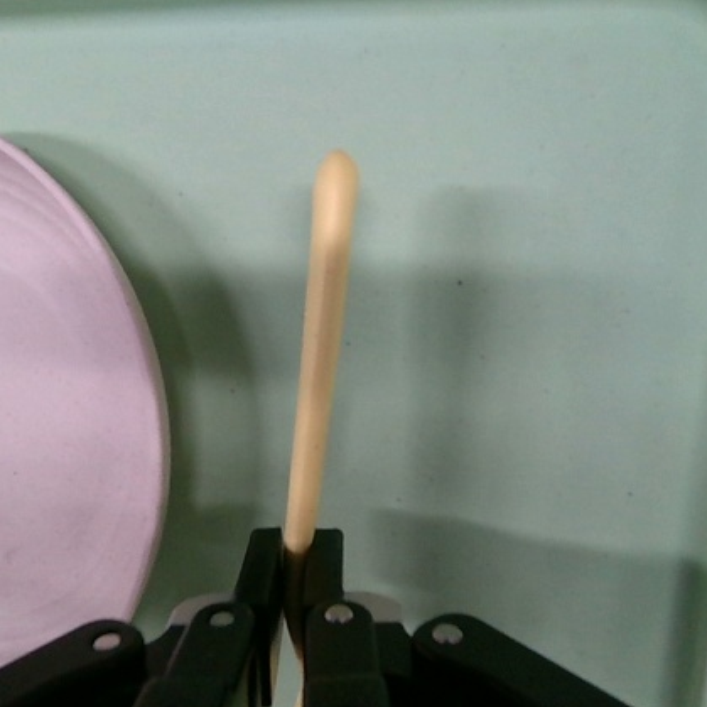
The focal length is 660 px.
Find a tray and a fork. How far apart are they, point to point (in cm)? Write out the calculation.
Tray: pixel (591, 353), depth ≈ 16.3 cm
Fork: pixel (316, 353), depth ≈ 14.2 cm
Gap in the image plane ≈ 6.8 cm
Depth gap = 16.3 - 14.2 = 2.1 cm
Total distance = √(gap in the image plane² + depth gap²) = √(6.8² + 2.1²) = 7.1 cm
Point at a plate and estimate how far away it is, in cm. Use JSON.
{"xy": [17, 420], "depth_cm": 21.9}
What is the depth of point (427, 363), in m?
0.176
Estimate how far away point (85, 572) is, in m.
0.215
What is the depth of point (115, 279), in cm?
17.9
